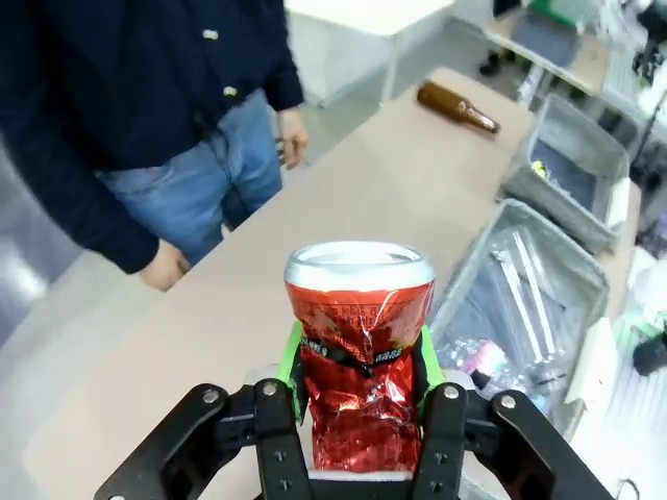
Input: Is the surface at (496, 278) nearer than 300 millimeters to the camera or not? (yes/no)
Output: no
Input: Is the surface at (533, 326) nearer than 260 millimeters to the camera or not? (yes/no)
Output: no
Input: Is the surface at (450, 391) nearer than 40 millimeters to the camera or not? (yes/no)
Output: no
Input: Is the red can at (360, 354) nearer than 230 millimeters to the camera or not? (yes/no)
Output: yes
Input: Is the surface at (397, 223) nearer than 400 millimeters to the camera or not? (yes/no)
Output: no
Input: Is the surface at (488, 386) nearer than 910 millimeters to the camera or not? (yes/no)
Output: yes
